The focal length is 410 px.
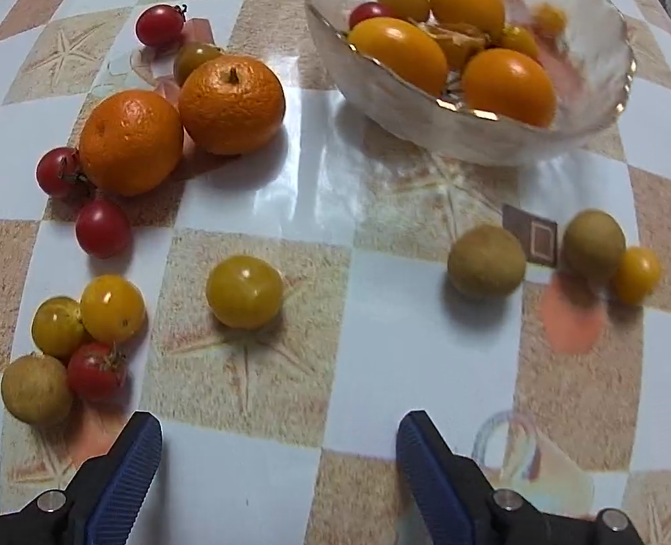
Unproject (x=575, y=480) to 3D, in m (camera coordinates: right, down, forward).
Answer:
(0.097, 0.076, 0.124)

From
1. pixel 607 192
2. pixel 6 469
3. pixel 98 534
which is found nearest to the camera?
pixel 98 534

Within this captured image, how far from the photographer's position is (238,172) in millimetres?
152

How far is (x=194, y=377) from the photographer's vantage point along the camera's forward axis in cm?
13.1

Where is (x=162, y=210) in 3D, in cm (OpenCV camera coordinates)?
(-6.6, -2.5, 14.7)

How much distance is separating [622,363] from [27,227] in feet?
0.865

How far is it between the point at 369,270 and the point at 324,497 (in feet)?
0.263

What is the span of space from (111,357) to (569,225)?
0.577ft

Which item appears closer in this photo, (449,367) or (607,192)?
(449,367)

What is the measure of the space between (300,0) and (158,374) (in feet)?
0.639

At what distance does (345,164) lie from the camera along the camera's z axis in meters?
0.155

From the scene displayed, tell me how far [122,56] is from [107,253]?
11.7 centimetres

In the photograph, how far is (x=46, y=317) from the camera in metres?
0.118

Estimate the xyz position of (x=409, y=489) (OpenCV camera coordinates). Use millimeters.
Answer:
(28, 73, 124)

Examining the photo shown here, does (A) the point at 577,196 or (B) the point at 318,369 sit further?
(A) the point at 577,196

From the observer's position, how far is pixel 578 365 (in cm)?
13.6

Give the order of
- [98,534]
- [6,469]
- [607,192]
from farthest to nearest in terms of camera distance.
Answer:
[607,192] → [6,469] → [98,534]

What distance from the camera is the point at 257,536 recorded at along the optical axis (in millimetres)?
117

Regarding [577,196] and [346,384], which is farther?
[577,196]

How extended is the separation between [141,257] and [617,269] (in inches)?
7.35

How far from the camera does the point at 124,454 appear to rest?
0.254ft

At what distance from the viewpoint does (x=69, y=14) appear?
0.183m

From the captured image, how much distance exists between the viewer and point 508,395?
0.438 ft
